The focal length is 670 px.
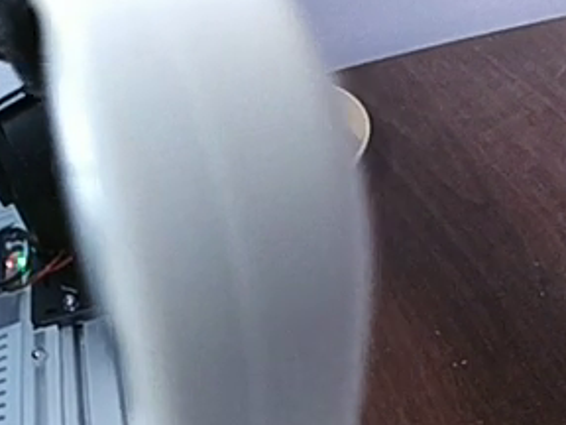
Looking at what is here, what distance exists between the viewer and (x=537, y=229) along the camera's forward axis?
1.559 feet

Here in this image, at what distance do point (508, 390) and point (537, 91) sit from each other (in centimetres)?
34.2

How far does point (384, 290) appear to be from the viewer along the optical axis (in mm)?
454

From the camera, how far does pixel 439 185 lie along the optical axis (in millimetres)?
527

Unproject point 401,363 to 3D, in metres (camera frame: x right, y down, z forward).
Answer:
(0.075, 0.092, 0.404)

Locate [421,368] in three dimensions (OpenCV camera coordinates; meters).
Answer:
(0.087, 0.095, 0.399)

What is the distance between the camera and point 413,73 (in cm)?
66.6

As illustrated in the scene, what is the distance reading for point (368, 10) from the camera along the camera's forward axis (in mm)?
723

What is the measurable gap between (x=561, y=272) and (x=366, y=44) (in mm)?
396

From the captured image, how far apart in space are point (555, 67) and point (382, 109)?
196mm

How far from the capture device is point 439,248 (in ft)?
1.56

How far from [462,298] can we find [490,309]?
0.02 m

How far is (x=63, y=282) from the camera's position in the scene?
48.8 centimetres

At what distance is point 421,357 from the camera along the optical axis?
40.5 centimetres

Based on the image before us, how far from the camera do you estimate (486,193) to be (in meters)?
0.51

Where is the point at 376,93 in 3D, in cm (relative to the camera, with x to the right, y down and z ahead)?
(9.3, -11.7, 64.8)
